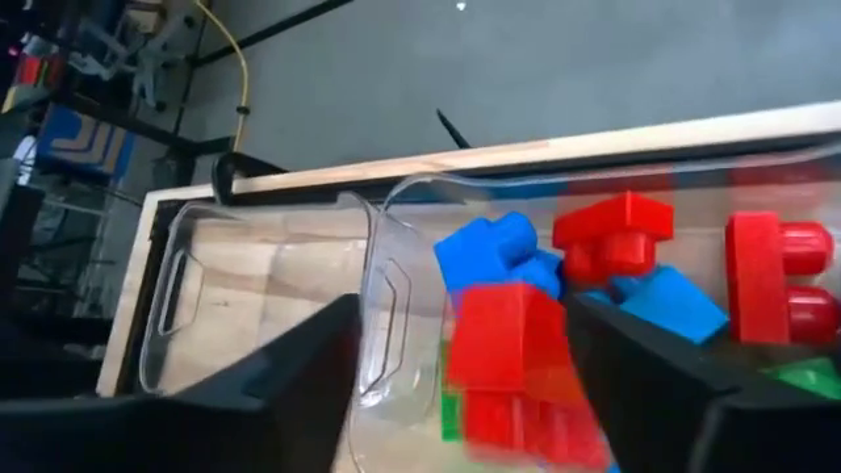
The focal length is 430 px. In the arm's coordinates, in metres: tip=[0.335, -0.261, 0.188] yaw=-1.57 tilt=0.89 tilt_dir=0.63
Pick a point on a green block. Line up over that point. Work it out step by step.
Green block: pixel (810, 375)
Spot straight below the gripper: (634, 349)
Offset right in the picture ≈ 0.076 m
Offset up in the picture ≈ -0.016 m
Picture right, in the arm's axes = (cos(yaw), sin(yaw)) = (cos(-1.57), sin(-1.57)) = (0.001, -1.000)
Picture up, in the arm's axes = (-sin(yaw), cos(yaw)) = (1.000, 0.001)
Move = offset right · picture right + offset up · picture up = 0.076 · (0.001, -1.000) + (-0.016) · (1.000, 0.001) = (-0.016, -0.076) m
Goal = tip + move = (0.335, -0.261) + (-0.016, -0.076) = (0.319, -0.337) m
Distance to move = √((-0.016)² + (-0.076)²) = 0.078 m
Lined up to begin with (within 0.02 m)? 0.078 ≥ 0.02, so no
